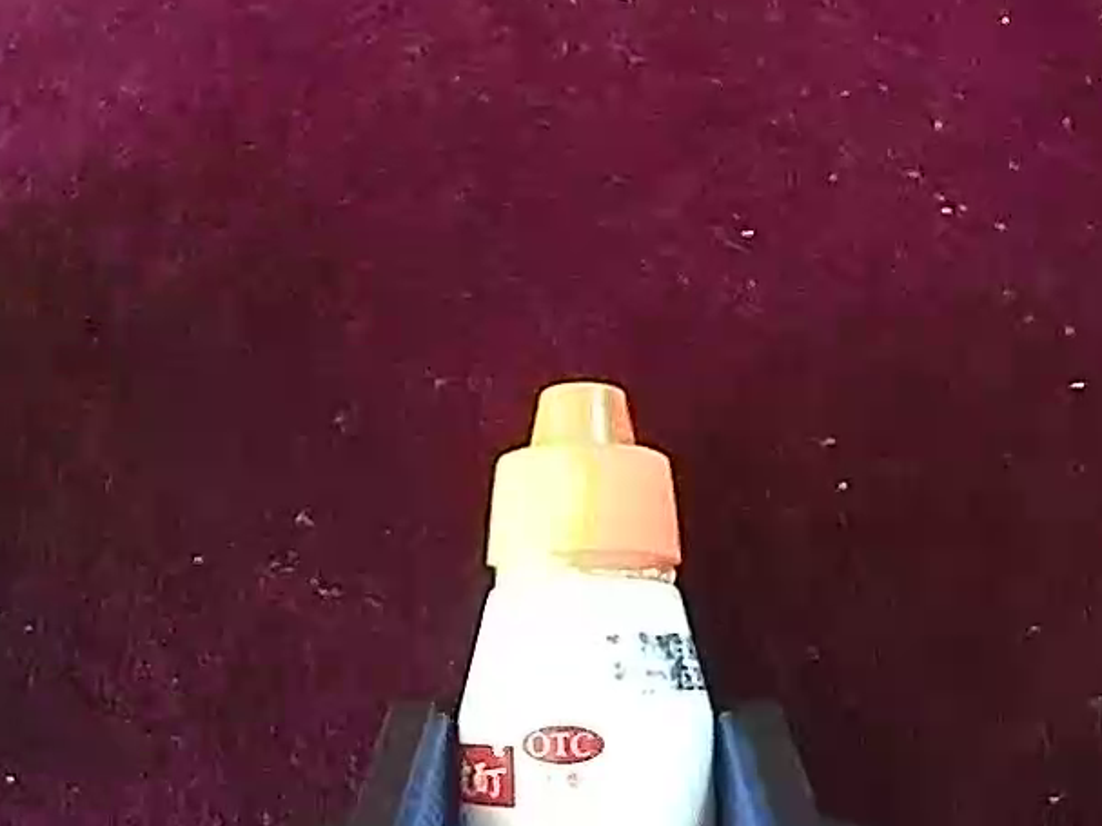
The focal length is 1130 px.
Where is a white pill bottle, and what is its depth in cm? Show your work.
Position in the image: (589, 716)
Edge pixels: (460, 717), (710, 717)
Span in the image = 710 - 460 = 250 px
Real span ~ 2.6 cm
Distance = focal length * real span / span in the image = 1130 * 2.6 / 250 = 11.8 cm
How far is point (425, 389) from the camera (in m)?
0.16
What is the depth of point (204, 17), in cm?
17.8
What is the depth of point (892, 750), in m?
0.13
